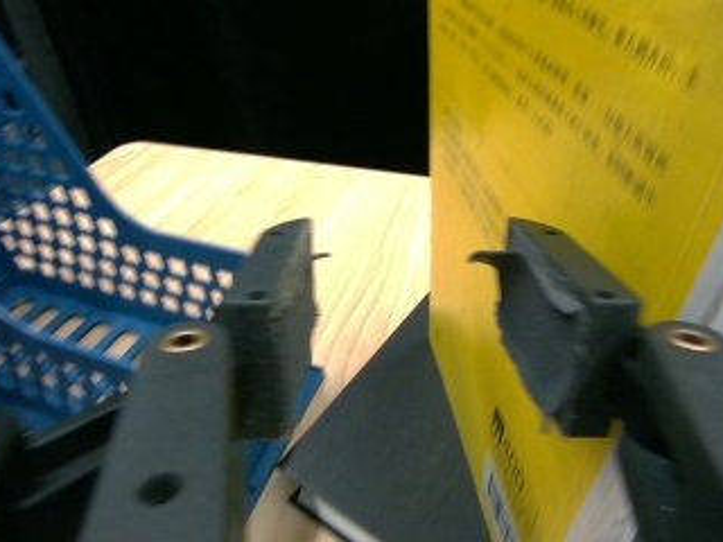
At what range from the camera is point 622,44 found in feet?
0.319

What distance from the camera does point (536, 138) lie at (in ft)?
0.444

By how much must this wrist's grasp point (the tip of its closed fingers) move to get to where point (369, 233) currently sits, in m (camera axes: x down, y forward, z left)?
(-0.028, 0.319, 0.001)

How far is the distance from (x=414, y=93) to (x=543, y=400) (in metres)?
1.119

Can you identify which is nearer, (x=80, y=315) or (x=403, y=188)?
(x=80, y=315)

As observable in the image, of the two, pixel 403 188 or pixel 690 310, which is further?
pixel 403 188

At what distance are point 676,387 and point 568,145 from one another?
0.246ft

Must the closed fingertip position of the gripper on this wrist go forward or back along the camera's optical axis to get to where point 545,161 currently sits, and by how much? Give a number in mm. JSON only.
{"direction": "forward", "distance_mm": 25}

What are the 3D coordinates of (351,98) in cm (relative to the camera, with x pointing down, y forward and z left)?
(-41.5, 117.8, 2.4)

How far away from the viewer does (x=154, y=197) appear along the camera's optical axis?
0.488m

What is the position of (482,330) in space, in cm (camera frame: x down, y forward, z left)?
(2.3, 18.7, -4.6)

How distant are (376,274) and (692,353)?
0.320 metres

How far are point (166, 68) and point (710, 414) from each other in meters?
1.506

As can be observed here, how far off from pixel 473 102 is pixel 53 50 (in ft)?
4.542

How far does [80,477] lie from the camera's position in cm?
6.7

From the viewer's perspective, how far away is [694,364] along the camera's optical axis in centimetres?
6.6

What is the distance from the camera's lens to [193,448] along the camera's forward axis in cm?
5.6

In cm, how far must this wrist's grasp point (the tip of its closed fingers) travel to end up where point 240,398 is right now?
4.6

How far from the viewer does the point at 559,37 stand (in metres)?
0.118

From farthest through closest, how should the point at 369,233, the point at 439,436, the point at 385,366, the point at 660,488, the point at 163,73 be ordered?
the point at 163,73 > the point at 369,233 > the point at 385,366 > the point at 439,436 > the point at 660,488

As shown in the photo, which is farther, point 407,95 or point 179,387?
point 407,95

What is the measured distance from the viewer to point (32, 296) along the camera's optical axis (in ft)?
1.210

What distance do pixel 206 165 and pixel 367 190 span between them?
183 millimetres

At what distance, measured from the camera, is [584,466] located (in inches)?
4.64

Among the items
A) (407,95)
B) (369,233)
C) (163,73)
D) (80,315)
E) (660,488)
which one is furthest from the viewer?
(163,73)

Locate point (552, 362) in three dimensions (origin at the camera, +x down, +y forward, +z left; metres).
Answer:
(0.016, 0.086, -0.034)

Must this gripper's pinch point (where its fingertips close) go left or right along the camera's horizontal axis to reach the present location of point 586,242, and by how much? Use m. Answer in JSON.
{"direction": "right", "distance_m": 0.046}
